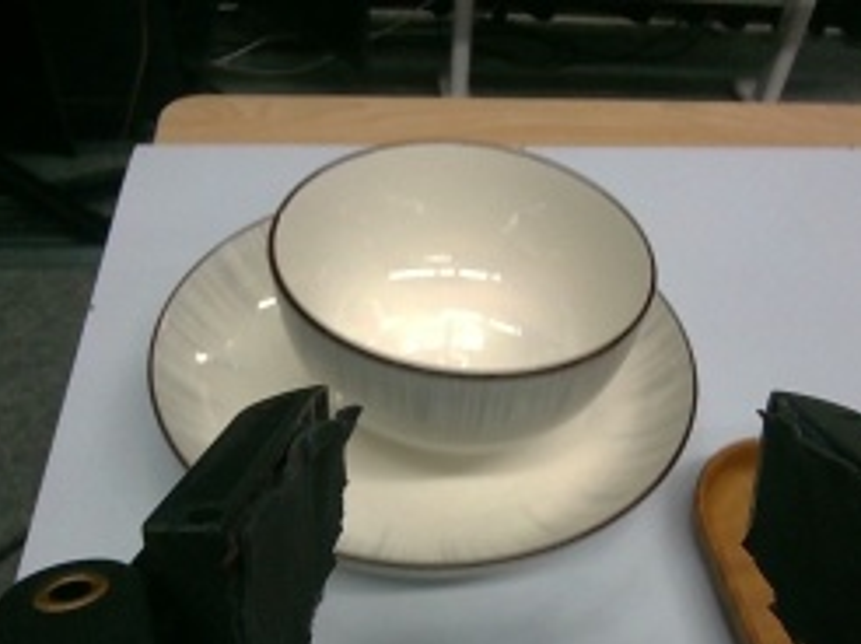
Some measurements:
Question: Find the true width of the bowl. Report lengths in metres. A rough figure will do.
Answer: 0.11

Question: What's the distance between the saucer at (x=453, y=512) and the bowl at (x=463, y=267) in metres? A rough figure will do.
Answer: 0.10

